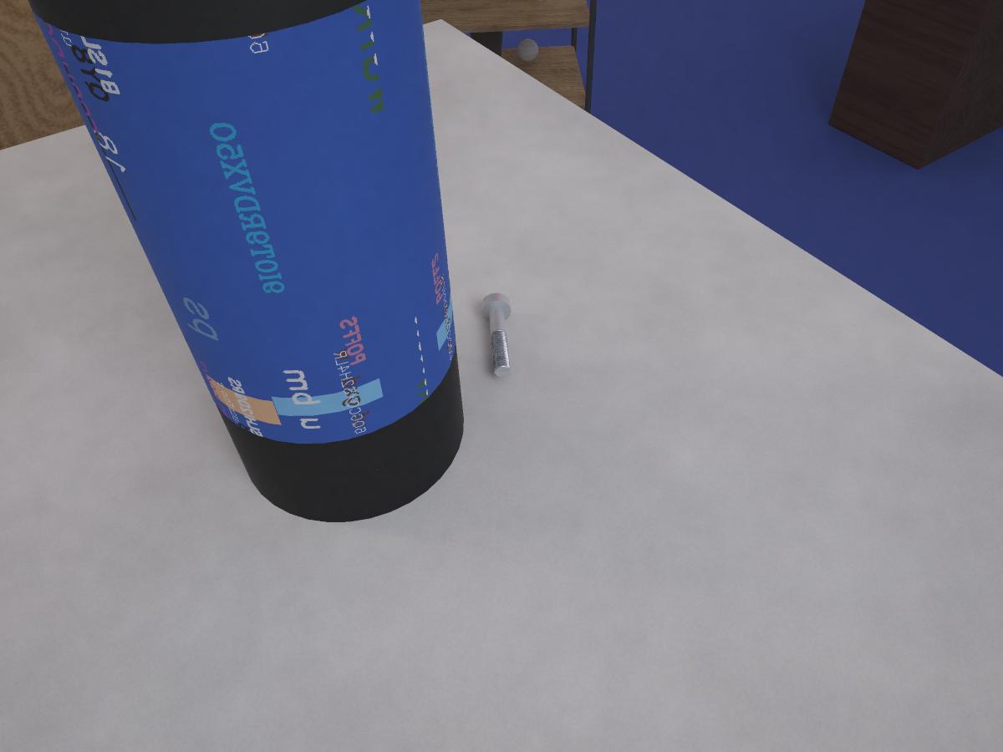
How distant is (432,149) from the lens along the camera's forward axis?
0.600 ft

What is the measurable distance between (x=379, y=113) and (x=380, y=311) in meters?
0.049

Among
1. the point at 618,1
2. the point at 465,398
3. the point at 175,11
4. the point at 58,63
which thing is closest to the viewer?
the point at 175,11

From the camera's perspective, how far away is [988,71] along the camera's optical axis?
5.669ft

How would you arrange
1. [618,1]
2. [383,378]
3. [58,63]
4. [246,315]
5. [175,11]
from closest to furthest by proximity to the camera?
[175,11] → [58,63] → [246,315] → [383,378] → [618,1]

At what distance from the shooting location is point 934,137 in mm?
1774

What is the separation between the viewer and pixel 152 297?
0.317 meters

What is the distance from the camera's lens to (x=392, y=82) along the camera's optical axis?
155 millimetres

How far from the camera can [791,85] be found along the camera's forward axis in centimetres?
214.2

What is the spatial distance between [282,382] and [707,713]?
0.138 m

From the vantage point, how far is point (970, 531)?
0.230 metres

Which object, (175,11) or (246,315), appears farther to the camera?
(246,315)

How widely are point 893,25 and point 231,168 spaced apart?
1990 millimetres

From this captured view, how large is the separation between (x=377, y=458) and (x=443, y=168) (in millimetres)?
201

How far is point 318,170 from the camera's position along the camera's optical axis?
15.3 cm

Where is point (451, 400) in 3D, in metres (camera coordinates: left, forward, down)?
(0.015, 0.238, 0.008)

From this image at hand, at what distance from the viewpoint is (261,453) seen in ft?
0.724

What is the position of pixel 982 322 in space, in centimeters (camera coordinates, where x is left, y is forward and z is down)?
(-92.7, 147.4, -10.4)

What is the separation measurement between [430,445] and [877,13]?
1.951m

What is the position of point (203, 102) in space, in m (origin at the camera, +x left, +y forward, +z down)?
(0.054, 0.138, -0.049)

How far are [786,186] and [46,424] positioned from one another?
1806mm

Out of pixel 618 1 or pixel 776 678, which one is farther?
pixel 618 1

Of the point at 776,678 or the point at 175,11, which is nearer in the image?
the point at 175,11
